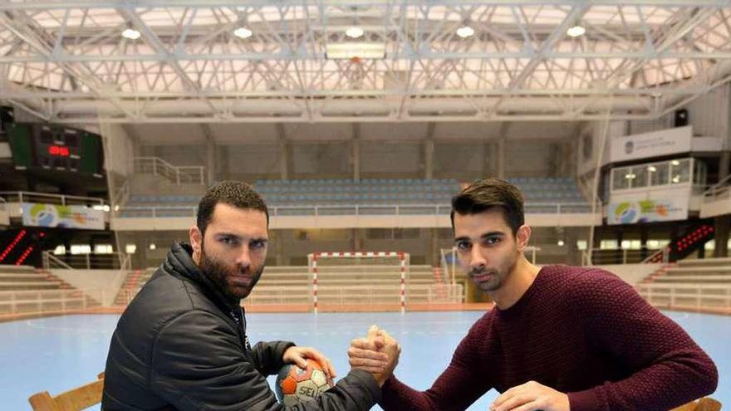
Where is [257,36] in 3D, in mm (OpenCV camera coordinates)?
(-4900, -7623, 20344)

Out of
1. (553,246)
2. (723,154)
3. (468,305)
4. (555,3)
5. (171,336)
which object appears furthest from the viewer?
(553,246)

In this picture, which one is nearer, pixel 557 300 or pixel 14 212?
pixel 557 300

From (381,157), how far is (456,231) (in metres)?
28.8

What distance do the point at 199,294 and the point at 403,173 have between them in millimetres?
29093

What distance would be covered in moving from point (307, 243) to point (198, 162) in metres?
9.36

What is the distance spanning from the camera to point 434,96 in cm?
2316

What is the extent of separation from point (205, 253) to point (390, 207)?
2321cm

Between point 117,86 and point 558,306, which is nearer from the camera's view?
point 558,306

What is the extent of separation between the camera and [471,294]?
22500 mm

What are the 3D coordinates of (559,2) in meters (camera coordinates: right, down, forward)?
(4.79, -5.03, 11.12)

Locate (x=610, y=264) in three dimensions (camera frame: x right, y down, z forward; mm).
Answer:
(13428, 3237, 24703)

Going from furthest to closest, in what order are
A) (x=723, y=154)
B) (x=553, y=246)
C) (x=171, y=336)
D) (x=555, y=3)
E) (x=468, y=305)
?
(x=553, y=246) → (x=723, y=154) → (x=468, y=305) → (x=555, y=3) → (x=171, y=336)

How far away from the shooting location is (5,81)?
19.1 meters

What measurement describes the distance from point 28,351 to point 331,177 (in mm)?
22456

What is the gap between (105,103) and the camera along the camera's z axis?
2223cm

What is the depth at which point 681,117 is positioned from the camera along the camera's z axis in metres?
23.2

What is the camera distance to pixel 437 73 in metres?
19.3

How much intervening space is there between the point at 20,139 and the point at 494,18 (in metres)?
22.2

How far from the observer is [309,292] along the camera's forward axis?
19.2 m

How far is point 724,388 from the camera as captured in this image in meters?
5.89

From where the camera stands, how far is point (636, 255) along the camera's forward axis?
79.6 feet

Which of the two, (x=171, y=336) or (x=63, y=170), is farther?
(x=63, y=170)
